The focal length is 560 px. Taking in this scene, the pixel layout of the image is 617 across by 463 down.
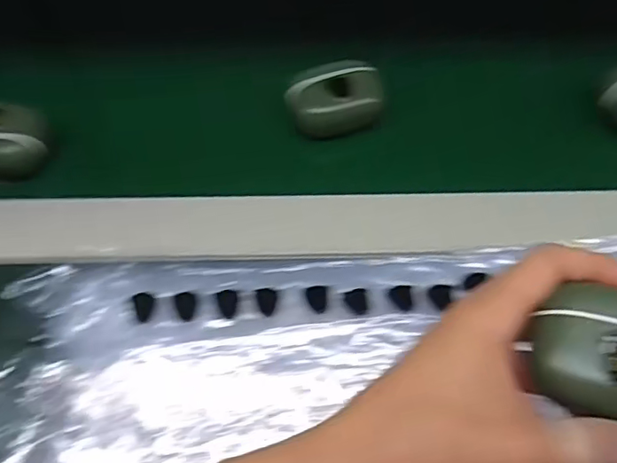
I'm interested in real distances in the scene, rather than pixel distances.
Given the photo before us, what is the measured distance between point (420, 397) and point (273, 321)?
0.12m

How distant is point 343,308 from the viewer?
291mm

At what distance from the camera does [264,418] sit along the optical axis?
26.4 centimetres

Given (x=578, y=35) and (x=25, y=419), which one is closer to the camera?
(x=25, y=419)

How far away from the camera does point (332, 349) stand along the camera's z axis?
10.96 inches

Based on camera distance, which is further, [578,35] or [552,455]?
[578,35]

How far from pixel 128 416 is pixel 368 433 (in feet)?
0.45

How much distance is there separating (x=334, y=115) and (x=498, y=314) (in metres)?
0.18

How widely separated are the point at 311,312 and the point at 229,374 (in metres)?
0.05

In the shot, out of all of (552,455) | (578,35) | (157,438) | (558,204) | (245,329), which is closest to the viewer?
(552,455)

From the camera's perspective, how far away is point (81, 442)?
0.843ft

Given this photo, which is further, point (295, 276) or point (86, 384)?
point (295, 276)

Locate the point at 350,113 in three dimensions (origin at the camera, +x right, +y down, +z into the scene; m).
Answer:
(0.026, -0.072, 0.341)

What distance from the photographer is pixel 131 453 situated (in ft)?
0.83

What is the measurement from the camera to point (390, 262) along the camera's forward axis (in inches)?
12.12

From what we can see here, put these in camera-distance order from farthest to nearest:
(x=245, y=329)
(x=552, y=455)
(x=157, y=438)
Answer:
(x=245, y=329) → (x=157, y=438) → (x=552, y=455)

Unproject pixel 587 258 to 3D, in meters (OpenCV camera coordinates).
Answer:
(0.103, 0.010, 0.205)

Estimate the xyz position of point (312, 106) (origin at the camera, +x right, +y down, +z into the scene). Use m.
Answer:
(0.002, -0.076, 0.341)

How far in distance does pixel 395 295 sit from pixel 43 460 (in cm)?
18.7

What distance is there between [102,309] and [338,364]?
0.414ft

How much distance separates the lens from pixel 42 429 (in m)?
0.26

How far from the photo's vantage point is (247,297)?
0.962 ft

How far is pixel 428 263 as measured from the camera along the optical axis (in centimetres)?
30.5
